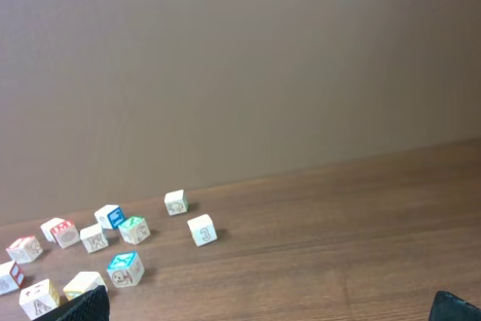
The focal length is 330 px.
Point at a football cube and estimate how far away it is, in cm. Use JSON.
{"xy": [124, 268], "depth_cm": 39.9}
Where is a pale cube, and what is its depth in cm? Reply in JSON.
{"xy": [202, 229], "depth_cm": 45.5}
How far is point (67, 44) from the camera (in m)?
0.52
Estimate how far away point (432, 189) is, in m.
0.47
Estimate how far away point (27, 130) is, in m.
0.58
